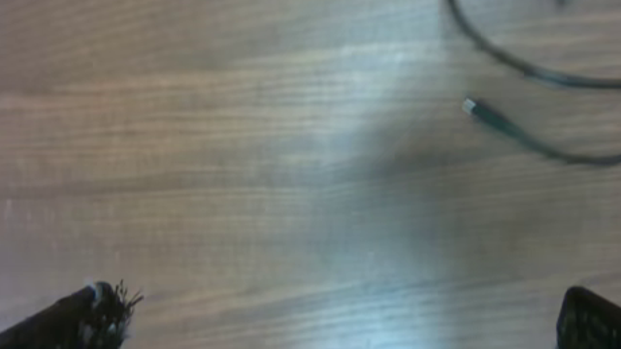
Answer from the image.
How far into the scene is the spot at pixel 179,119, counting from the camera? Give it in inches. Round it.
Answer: In this image, the depth of the spot at pixel 179,119 is roughly 13 inches.
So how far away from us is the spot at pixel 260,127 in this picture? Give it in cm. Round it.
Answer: The spot at pixel 260,127 is at a depth of 31 centimeters.
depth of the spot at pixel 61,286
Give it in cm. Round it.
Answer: Measured from the camera, the spot at pixel 61,286 is 38 centimeters away.
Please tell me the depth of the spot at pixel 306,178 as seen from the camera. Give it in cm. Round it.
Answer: Seen from the camera, the spot at pixel 306,178 lies at a depth of 31 centimeters.
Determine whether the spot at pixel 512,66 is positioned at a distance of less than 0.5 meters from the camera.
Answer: Yep.
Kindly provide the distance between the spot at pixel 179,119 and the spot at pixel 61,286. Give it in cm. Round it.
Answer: The straight-line distance between the spot at pixel 179,119 and the spot at pixel 61,286 is 18 centimeters.
